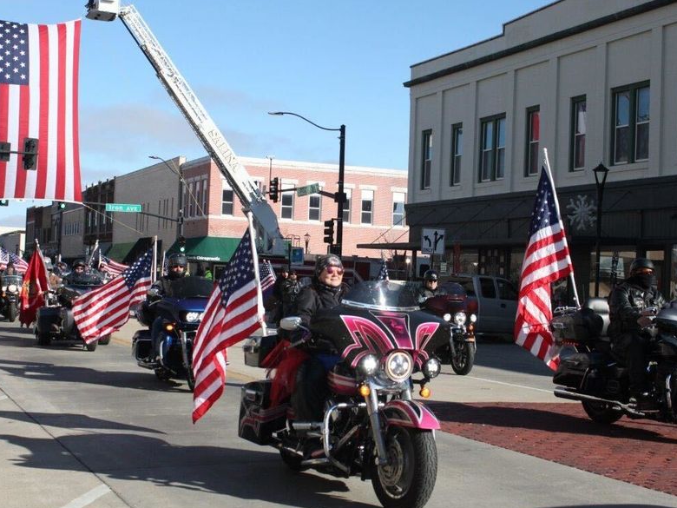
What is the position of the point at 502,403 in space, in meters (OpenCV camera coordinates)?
(2.11, 1.92, 13.25)

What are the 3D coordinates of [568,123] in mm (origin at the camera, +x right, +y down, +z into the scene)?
(7792, -4403, 34831)

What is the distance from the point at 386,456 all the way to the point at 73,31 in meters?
25.8

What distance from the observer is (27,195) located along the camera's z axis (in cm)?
3019

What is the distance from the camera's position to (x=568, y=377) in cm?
1123

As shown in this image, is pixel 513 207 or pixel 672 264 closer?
pixel 672 264

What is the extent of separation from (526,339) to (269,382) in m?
4.61

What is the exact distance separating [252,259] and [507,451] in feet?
9.58

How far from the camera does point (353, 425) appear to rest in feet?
22.8

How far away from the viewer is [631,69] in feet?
106

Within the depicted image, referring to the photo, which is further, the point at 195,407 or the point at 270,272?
the point at 270,272

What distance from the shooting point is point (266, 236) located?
147 ft

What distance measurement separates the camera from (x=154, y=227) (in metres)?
72.9

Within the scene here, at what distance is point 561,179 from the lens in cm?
3503

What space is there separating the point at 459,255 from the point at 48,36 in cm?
1703

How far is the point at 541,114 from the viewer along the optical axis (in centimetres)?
3620

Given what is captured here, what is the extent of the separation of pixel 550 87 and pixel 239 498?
30.7 meters

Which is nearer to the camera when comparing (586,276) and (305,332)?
(305,332)

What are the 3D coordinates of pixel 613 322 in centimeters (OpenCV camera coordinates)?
(289, 72, 1086)

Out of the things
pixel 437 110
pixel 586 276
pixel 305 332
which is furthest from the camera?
pixel 437 110

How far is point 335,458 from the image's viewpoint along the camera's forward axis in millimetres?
6991

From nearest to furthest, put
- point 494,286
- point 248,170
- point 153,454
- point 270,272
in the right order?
point 153,454, point 270,272, point 494,286, point 248,170

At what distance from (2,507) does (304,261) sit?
40.5 meters
